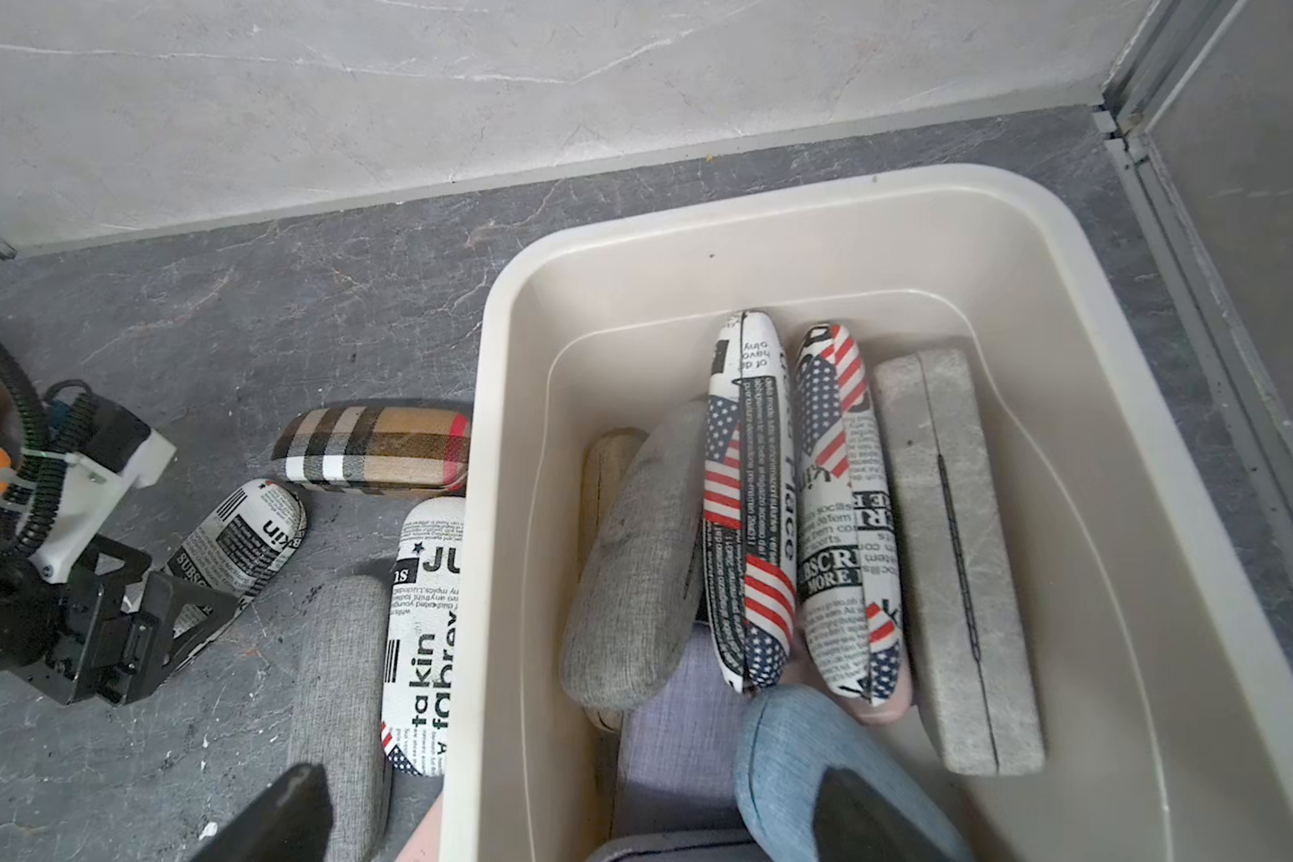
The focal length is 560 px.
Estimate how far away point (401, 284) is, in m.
0.510
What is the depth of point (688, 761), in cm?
25.0
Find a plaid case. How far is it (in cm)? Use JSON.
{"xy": [377, 451], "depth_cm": 40.1}
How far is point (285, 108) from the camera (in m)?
0.519
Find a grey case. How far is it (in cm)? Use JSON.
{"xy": [968, 646], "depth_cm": 21.9}
